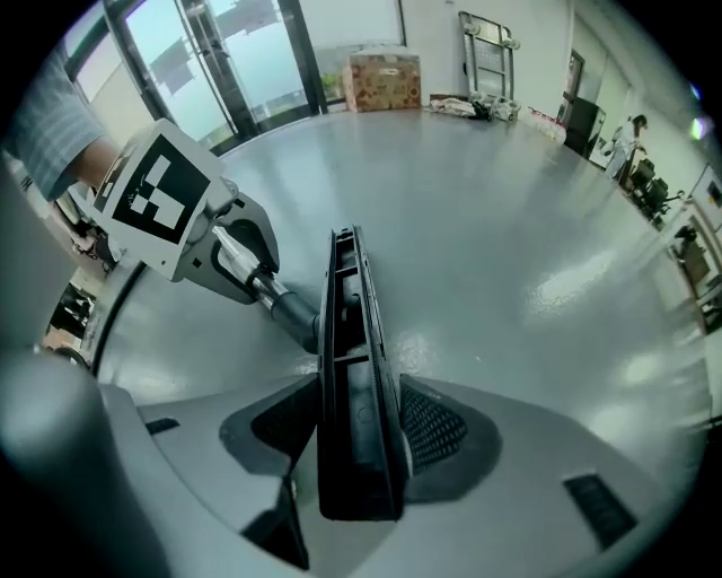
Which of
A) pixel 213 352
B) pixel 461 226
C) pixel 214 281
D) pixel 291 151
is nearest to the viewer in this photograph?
pixel 214 281

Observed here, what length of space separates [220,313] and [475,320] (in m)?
0.37

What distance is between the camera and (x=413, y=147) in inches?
17.42

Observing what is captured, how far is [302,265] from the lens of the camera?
251mm

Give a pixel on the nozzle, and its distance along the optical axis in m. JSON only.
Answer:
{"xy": [348, 339], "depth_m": 0.117}

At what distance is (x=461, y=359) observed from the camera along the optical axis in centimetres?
15.9

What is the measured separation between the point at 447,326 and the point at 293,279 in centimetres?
21.4

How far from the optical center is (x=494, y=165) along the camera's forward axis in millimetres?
354

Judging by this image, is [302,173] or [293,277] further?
[302,173]

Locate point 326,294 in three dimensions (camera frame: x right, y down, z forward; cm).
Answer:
(-2.6, 0.0, 12.9)

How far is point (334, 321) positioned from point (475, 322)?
0.532 feet

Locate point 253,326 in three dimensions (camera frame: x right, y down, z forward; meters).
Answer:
(-0.151, 0.047, 0.214)

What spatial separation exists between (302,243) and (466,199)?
12.80 inches

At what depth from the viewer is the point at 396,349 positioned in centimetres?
17.6

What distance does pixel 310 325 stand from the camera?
13.5 centimetres

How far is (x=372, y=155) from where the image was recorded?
43.2 centimetres

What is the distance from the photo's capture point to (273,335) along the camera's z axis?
20.4 cm

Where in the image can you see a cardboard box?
[384,81]

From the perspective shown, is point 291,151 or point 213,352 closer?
point 213,352
